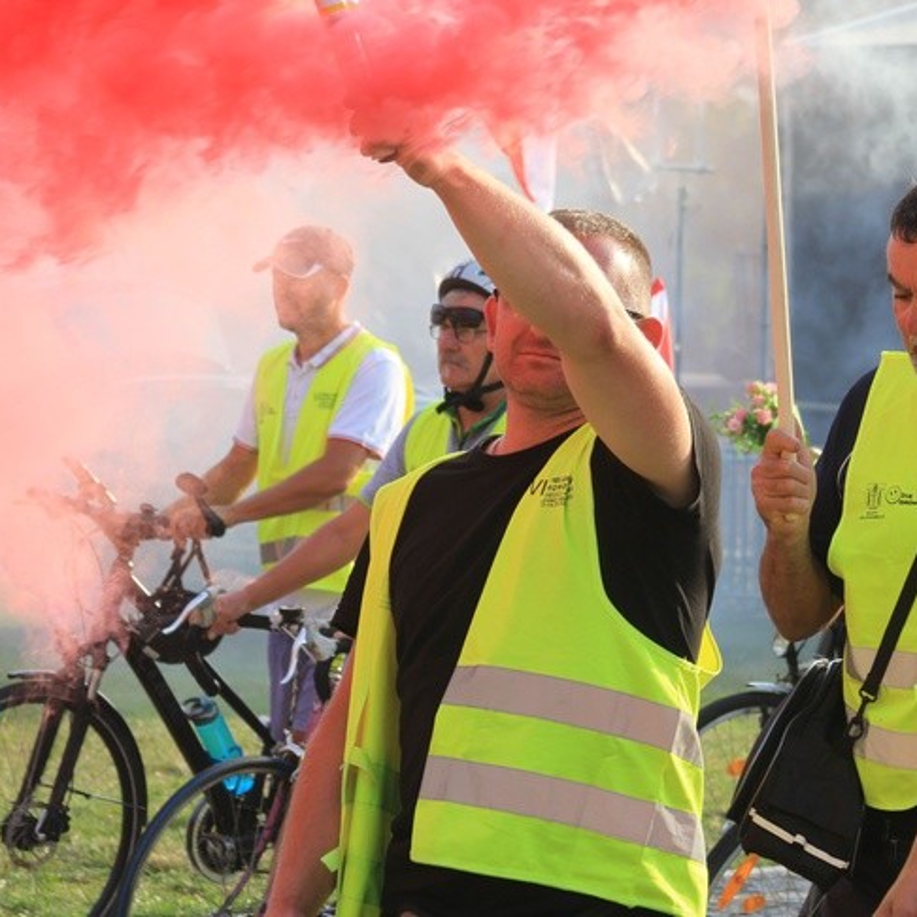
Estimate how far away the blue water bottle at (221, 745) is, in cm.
1424.9
